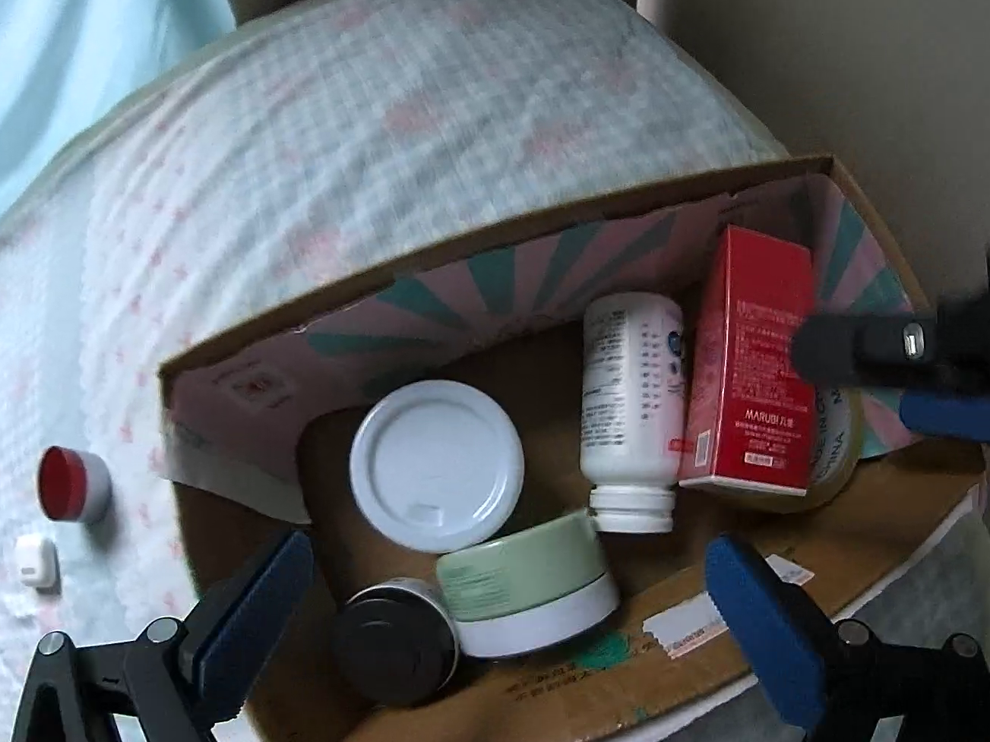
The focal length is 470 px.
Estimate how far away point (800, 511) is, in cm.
18.4
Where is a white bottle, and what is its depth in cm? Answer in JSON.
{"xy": [631, 405], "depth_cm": 19.2}
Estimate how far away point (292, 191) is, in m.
0.28
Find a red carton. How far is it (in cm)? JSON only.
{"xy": [754, 367], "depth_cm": 15.6}
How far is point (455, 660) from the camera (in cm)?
17.0
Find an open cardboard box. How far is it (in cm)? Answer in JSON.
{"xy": [586, 702], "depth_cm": 13.1}
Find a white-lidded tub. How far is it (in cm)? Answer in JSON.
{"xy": [437, 454], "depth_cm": 18.1}
